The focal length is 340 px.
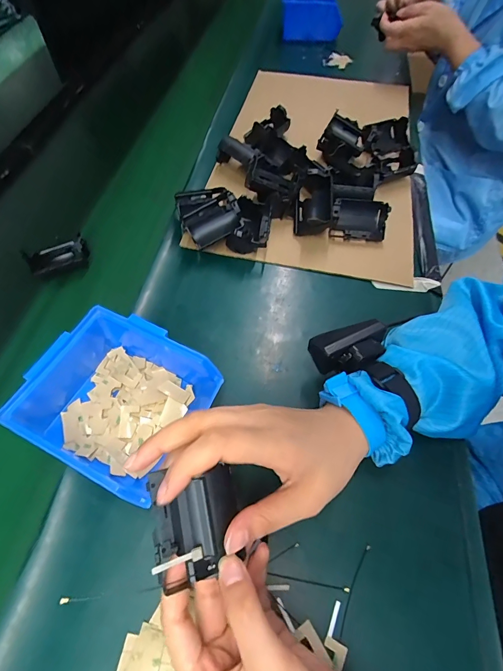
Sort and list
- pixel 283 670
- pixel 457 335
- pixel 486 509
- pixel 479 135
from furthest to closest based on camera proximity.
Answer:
pixel 479 135
pixel 486 509
pixel 457 335
pixel 283 670

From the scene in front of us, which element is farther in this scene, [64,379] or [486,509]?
[486,509]

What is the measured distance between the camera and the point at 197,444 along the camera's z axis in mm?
201

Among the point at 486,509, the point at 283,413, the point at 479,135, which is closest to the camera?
the point at 283,413

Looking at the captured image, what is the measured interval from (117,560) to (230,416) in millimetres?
158

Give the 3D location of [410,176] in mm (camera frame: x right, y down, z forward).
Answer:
(245, -244, 526)

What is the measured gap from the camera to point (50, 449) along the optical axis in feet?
0.818

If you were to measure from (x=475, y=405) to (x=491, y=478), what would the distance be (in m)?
0.196

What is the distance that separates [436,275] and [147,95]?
1.287 m

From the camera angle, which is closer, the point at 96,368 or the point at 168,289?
the point at 96,368

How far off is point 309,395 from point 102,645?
250mm

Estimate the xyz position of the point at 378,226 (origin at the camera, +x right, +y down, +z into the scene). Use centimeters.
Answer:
(17.0, -14.7, 45.8)

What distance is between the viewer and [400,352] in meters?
0.296

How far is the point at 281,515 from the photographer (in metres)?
0.214

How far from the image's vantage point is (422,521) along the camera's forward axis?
29.1 centimetres

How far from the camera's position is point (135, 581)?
262 millimetres

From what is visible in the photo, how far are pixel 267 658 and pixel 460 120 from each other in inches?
33.11

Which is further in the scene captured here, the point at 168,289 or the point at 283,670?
the point at 168,289

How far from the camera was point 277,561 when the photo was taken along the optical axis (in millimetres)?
272

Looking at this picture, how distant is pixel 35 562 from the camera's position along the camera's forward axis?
26.5cm

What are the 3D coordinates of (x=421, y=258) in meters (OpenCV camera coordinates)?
(0.221, -0.100, 0.445)

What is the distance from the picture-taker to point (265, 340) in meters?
0.386

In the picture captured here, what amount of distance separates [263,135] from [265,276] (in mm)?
256
